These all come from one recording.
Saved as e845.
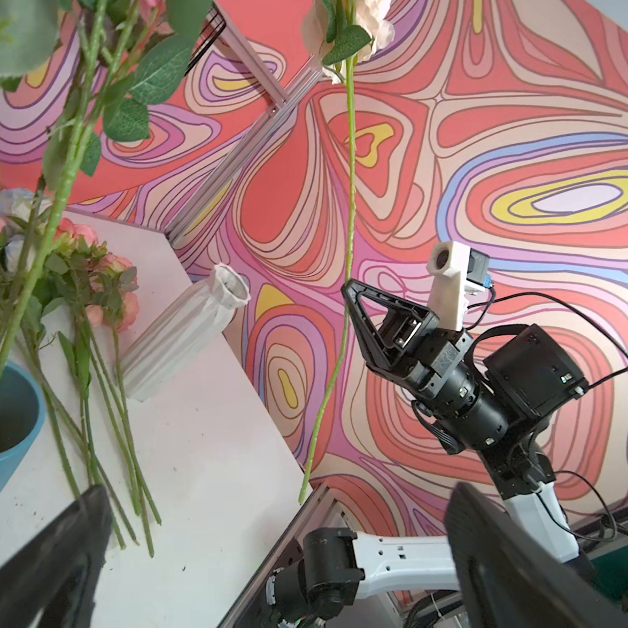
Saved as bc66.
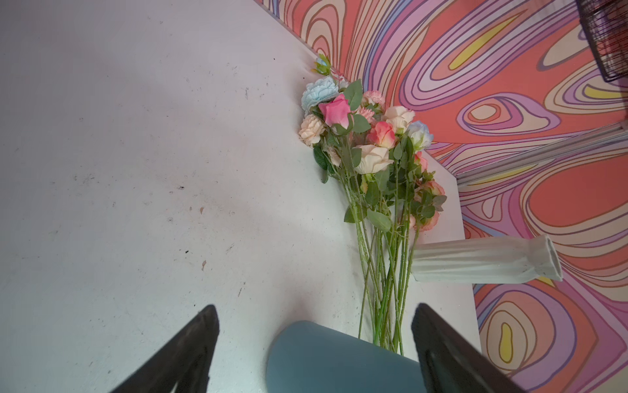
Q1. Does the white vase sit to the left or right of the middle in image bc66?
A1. right

